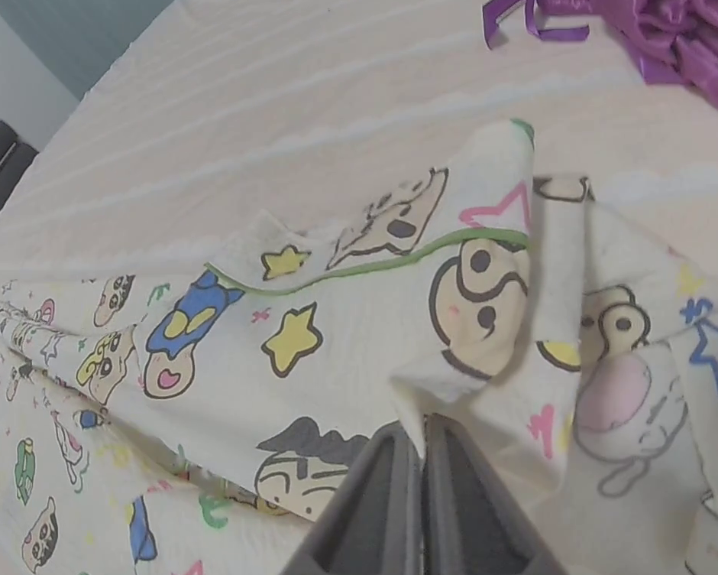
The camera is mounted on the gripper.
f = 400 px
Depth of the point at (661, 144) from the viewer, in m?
0.131 m
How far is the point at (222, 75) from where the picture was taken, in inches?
15.9 in
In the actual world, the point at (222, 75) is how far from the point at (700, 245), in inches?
18.3 in
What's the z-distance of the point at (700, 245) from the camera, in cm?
10.9 cm
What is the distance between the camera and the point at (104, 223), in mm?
344 mm
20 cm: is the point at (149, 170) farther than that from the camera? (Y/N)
Y
